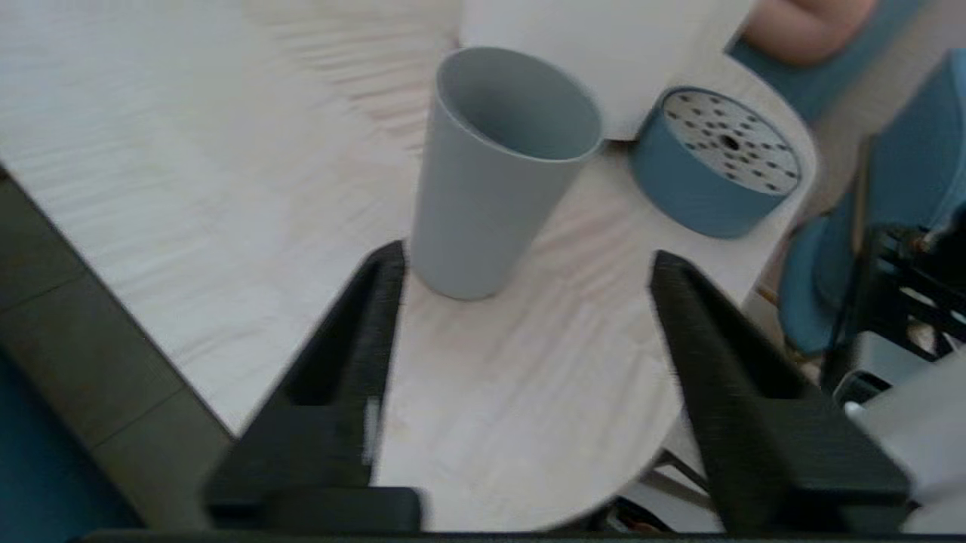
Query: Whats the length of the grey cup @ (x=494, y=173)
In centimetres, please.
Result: 13.1
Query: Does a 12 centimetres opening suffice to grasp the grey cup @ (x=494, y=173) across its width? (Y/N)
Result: Y
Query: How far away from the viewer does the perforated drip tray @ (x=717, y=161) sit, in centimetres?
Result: 35.6
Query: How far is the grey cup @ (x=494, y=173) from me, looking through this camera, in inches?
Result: 8.2
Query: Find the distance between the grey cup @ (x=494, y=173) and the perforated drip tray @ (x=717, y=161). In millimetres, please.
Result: 225
